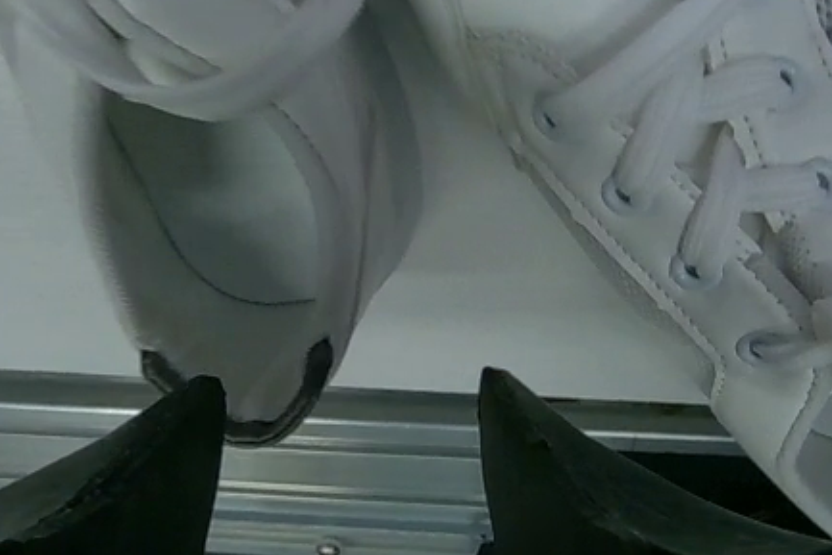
Input: How far must the end effector move forward until its tips are level with the white sneaker at pixel column 170, row 6 (m)?
Output: Roughly 0.020 m.
Input: Can you confirm the jaws are lined up with the white sneaker at pixel column 170, row 6 to within 0.05 m? Write 1 for yes and 0 for no.
Output: 0
